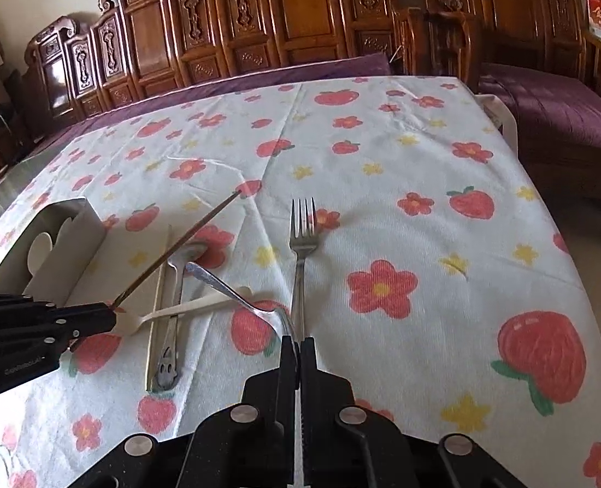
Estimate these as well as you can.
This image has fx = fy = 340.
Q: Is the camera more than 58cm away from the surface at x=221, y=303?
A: No
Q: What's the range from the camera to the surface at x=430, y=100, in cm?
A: 50.2cm
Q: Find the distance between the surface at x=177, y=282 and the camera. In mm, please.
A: 293mm
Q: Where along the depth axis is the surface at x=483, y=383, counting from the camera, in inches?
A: 7.3in
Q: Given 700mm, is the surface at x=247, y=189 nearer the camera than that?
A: Yes
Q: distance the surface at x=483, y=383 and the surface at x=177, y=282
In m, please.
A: 0.265m
